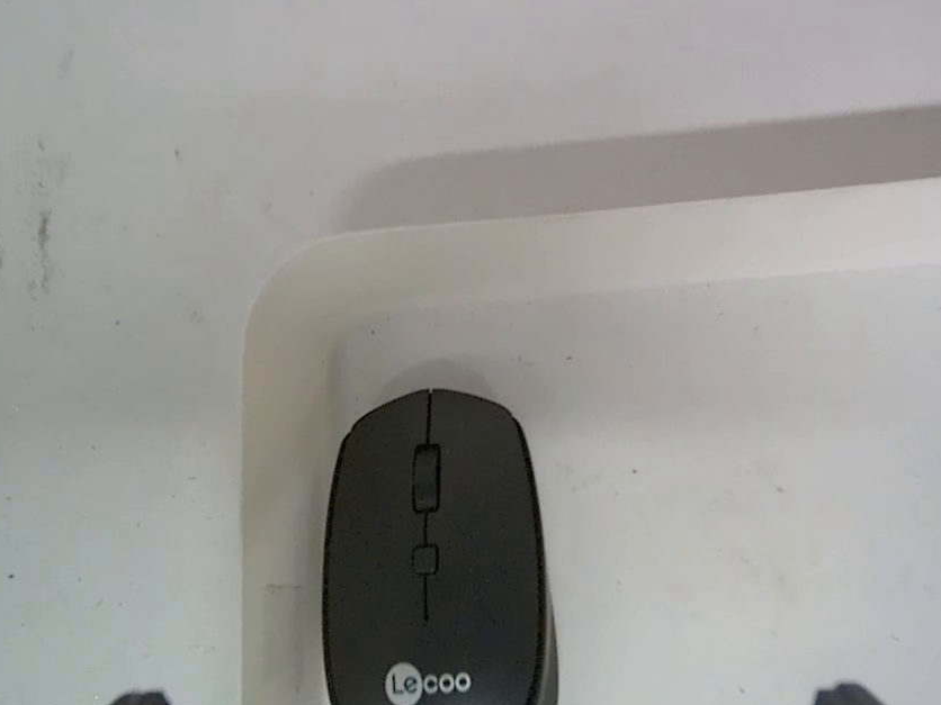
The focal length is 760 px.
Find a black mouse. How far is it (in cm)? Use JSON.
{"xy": [436, 606], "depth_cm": 18.5}
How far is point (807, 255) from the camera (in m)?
0.22
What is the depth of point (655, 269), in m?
0.22
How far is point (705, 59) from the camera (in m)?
0.24
